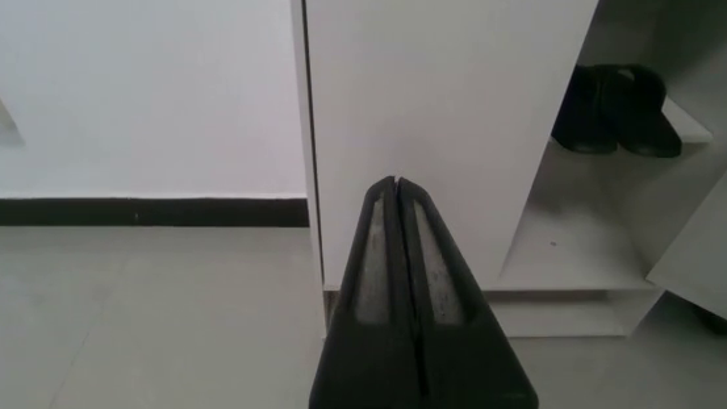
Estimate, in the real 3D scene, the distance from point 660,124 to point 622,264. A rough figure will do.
Around 25 cm.

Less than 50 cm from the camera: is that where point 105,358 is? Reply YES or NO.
NO.

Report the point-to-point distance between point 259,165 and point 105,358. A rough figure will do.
Around 42 cm.

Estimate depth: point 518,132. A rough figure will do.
Around 47 cm.

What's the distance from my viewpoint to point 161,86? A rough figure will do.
Around 73 cm.

